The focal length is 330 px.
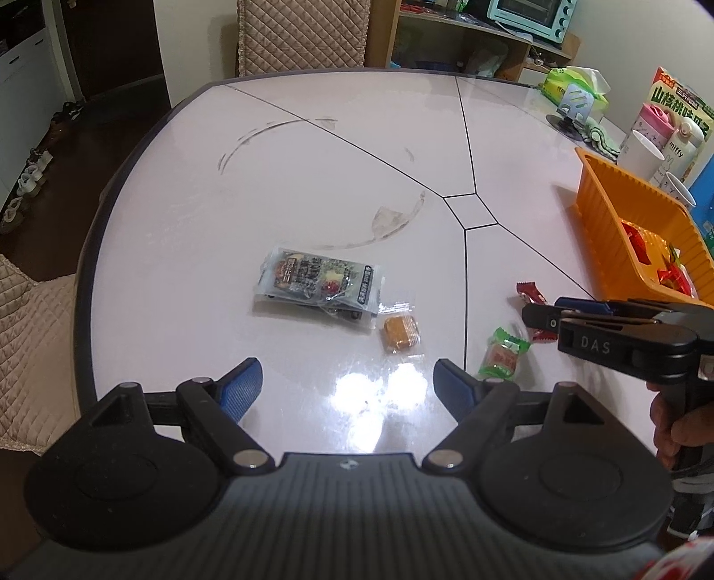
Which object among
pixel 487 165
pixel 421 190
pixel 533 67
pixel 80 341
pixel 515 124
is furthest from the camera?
pixel 533 67

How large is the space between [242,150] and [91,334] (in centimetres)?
24.7

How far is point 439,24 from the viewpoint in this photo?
1.103 metres

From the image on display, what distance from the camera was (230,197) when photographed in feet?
0.970

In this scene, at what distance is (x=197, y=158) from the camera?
32.8 centimetres

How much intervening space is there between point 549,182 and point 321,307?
0.357 m

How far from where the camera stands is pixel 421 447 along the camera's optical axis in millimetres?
192

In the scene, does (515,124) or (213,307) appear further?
(515,124)

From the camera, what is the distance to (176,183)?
11.93 inches

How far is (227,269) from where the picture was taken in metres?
0.252

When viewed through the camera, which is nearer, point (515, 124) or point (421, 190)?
point (421, 190)

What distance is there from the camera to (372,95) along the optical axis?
442 mm

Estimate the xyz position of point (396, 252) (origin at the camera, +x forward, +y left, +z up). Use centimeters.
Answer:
(27.8, -4.0, 2.5)

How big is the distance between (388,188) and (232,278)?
0.573 ft

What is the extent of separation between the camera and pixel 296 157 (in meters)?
0.338

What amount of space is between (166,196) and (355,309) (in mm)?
226

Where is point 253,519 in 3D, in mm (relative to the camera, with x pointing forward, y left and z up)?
(43, 16, -39)

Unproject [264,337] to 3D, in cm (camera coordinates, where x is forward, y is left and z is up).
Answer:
(22.4, 5.8, -3.9)

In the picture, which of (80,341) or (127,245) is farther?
(127,245)

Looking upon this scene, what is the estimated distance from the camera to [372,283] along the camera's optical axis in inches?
9.15

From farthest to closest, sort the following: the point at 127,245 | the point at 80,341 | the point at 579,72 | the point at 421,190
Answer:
the point at 579,72 → the point at 421,190 → the point at 127,245 → the point at 80,341

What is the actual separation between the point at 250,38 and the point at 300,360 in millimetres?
1046

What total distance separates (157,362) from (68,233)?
4.890ft
